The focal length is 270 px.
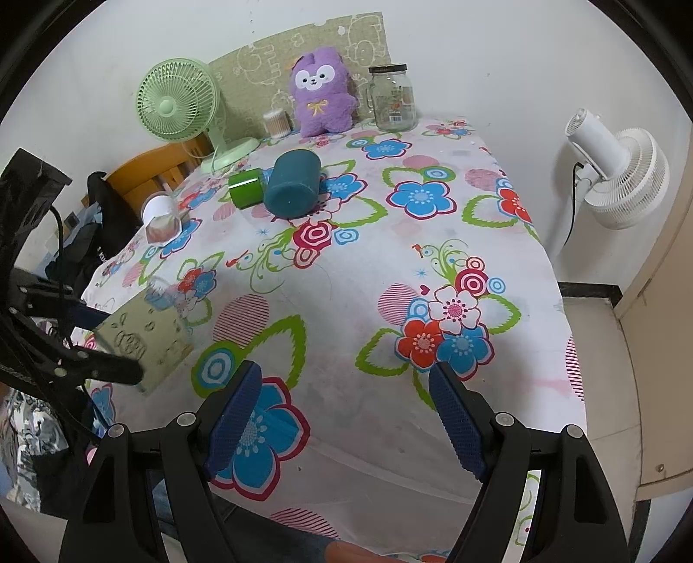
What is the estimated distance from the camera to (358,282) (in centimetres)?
22.6

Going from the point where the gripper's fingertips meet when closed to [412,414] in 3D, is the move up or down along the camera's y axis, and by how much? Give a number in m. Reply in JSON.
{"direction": "down", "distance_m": 0.037}

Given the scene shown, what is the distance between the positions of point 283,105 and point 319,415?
0.704 meters

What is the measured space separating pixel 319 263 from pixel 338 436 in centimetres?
15.6

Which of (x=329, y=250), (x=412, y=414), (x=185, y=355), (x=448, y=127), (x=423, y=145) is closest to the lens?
(x=412, y=414)

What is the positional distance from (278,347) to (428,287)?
0.422 ft

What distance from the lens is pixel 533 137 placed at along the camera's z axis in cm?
46.9

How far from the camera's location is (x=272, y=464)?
0.474 ft

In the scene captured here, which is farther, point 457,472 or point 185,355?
point 185,355

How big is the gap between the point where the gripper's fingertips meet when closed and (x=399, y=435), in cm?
6.0

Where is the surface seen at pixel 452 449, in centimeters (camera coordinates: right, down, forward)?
(6.4, 9.2, 13.0)

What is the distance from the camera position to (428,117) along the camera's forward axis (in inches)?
19.51

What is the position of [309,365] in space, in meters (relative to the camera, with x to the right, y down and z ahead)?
(-0.026, 0.051, 0.187)

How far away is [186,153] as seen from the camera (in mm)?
642

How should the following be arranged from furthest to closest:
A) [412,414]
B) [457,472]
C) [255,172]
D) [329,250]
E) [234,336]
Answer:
[255,172] → [329,250] → [234,336] → [412,414] → [457,472]

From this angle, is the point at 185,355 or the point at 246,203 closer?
the point at 185,355

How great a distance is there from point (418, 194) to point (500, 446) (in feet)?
0.942

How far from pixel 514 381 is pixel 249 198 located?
0.371 meters

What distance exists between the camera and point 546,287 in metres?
0.180

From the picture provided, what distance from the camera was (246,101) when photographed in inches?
21.31

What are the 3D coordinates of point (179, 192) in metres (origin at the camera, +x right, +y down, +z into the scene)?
(-0.404, -0.253, 0.526)

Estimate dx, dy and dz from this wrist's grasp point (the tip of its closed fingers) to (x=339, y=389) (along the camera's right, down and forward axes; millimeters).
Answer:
(-5, 27, 42)

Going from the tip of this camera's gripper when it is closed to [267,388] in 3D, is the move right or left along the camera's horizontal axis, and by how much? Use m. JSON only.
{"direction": "left", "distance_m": 0.057}

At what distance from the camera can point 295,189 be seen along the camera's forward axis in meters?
0.276

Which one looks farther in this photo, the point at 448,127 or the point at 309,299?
the point at 448,127

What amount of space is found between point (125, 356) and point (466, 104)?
0.739m

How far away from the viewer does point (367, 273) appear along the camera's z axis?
230 millimetres
